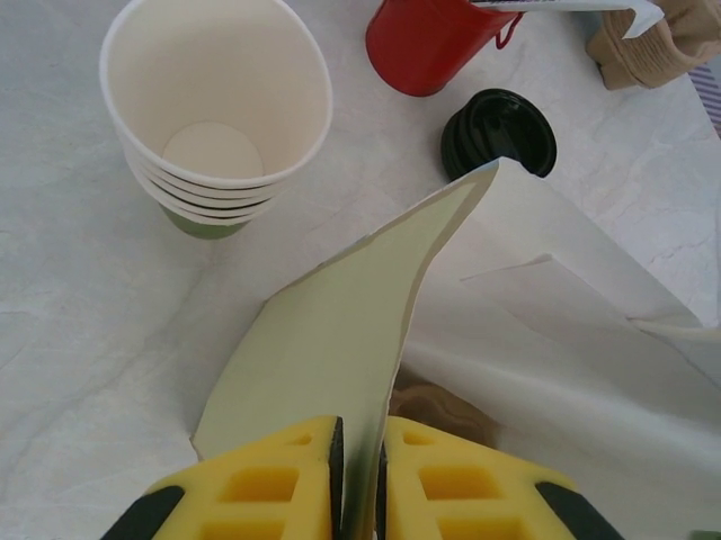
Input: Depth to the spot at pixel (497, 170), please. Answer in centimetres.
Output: Roughly 10.3 centimetres
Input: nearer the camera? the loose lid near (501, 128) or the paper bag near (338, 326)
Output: The paper bag
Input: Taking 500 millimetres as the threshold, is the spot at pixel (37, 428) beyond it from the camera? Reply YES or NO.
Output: NO
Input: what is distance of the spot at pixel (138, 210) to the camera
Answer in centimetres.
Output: Roughly 31.5 centimetres
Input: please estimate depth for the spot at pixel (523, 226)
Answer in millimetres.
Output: Roughly 117 millimetres
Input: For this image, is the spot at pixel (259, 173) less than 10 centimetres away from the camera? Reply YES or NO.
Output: NO
